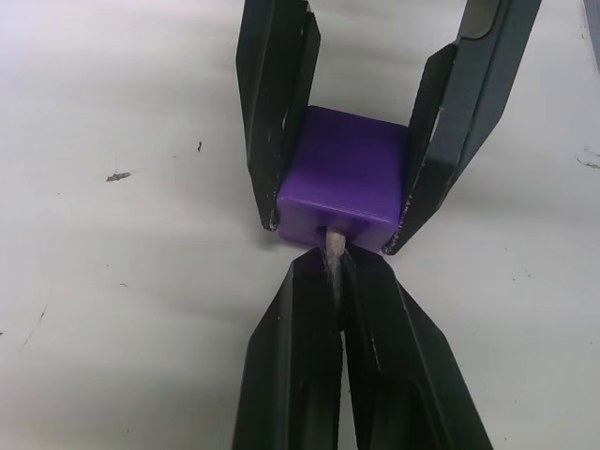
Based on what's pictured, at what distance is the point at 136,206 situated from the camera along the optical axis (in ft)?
0.372

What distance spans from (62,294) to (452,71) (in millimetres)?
112

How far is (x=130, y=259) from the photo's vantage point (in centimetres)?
10.6

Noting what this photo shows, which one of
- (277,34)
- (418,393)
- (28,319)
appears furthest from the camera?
(28,319)

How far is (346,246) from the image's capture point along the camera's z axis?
0.306 ft

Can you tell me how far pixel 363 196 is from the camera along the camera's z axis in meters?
0.085

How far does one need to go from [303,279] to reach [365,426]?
2.9 centimetres

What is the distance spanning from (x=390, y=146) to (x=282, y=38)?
3.6cm

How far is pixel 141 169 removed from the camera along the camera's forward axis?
0.393 feet

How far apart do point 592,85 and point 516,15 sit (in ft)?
0.341

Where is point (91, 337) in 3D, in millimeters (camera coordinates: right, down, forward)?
(-55, 30, 96)

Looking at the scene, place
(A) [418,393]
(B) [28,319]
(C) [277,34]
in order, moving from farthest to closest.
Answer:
(B) [28,319], (C) [277,34], (A) [418,393]

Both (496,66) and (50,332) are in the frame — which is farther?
(50,332)

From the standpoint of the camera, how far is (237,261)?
0.106m

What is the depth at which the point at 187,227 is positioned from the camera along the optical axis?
0.361 feet

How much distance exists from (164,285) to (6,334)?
0.043m

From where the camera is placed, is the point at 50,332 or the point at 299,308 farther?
the point at 50,332

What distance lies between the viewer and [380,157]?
90 mm

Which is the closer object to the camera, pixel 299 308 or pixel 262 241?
pixel 299 308

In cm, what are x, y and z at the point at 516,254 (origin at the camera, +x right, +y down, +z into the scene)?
(6.4, 0.9, 10.8)

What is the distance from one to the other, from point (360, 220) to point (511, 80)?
4.2 centimetres

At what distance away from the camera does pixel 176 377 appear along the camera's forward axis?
3.56 inches

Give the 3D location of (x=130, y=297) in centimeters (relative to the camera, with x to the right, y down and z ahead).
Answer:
(-4.7, 2.0, 10.1)
